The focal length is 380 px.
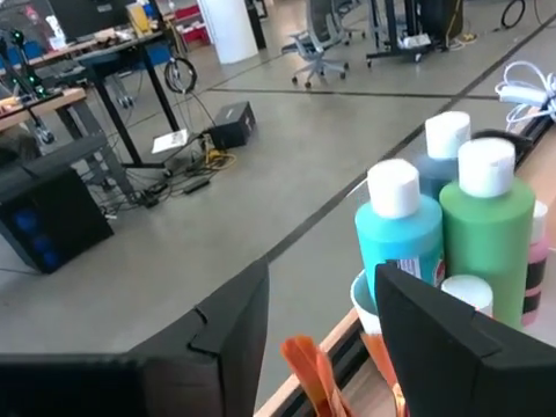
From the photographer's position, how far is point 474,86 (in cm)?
282.2

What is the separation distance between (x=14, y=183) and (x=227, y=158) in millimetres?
1404

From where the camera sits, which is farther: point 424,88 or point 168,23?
point 424,88

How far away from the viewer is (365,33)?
4773 mm

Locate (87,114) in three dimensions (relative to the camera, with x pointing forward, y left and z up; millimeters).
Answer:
(2400, 1205, 597)

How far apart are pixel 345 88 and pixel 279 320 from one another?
2.693m

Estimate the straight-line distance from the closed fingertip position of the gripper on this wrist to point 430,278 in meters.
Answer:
0.129

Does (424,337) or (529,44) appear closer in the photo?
(424,337)

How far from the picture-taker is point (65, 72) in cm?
256.2

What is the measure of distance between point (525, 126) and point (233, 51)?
5.477 m

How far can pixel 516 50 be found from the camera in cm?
320.7

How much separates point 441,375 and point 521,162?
0.490 meters

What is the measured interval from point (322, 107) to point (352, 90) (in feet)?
1.307

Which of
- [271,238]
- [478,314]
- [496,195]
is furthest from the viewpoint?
[271,238]

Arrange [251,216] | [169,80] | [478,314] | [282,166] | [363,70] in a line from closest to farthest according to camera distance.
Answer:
[478,314] < [251,216] < [282,166] < [169,80] < [363,70]

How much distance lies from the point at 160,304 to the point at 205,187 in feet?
3.498

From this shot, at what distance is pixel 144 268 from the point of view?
2027 millimetres

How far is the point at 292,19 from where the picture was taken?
5353mm

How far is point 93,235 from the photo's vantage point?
232.7 cm

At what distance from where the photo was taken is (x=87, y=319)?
1794mm

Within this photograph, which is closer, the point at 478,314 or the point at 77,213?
the point at 478,314

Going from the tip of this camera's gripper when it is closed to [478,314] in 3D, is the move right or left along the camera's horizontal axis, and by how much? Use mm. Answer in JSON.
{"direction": "right", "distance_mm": 26}

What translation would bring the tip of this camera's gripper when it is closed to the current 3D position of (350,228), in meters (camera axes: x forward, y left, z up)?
(1.712, -0.340, -0.079)

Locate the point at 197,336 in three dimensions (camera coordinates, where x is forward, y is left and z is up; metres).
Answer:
(0.064, 0.014, -0.022)

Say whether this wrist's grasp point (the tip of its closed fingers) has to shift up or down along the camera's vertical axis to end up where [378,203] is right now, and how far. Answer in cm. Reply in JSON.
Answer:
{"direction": "up", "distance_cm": 2.3}

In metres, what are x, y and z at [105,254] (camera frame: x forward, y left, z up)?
(2.241, 1.018, -0.272)

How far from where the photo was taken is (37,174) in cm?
206.8
